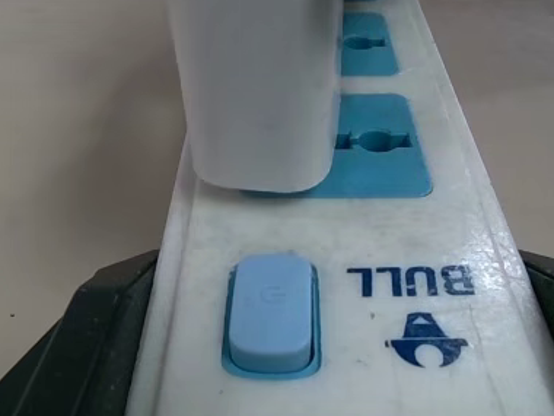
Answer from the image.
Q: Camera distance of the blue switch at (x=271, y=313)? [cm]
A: The depth is 8 centimeters.
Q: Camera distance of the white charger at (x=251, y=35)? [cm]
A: It's roughly 8 centimeters from the lens.
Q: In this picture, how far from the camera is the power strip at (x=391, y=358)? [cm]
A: I'd say 8 centimeters.
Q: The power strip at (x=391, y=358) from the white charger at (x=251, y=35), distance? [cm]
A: About 5 centimeters, straight-line.
